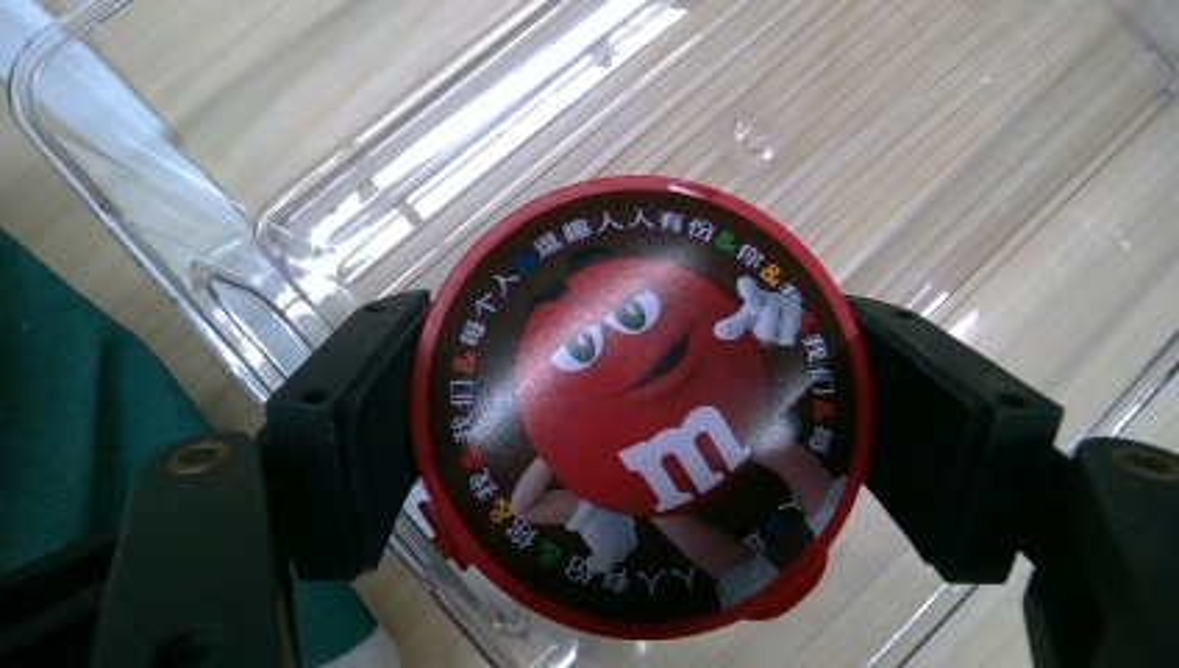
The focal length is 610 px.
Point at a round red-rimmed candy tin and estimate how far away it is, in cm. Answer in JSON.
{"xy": [643, 402], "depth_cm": 8.0}
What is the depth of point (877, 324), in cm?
9.0
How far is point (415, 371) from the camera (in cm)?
8.4
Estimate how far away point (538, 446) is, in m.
0.080
